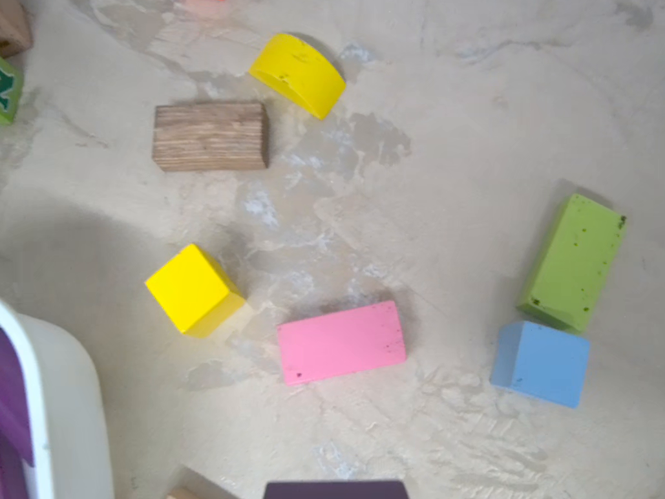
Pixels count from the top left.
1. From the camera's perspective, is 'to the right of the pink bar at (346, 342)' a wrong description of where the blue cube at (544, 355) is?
no
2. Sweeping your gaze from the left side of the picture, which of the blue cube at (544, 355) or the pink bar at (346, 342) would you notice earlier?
the pink bar
